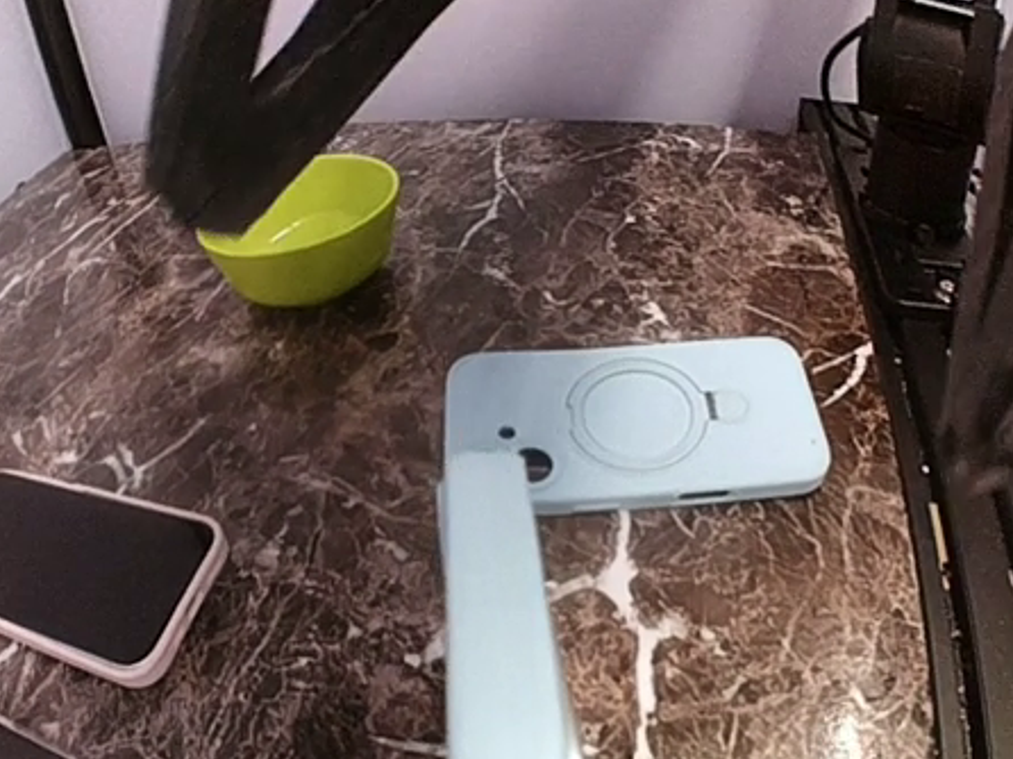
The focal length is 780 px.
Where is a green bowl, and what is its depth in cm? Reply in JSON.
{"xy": [337, 201], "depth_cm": 43.7}
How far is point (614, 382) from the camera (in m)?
0.316
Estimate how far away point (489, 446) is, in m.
0.300
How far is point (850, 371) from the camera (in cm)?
34.0
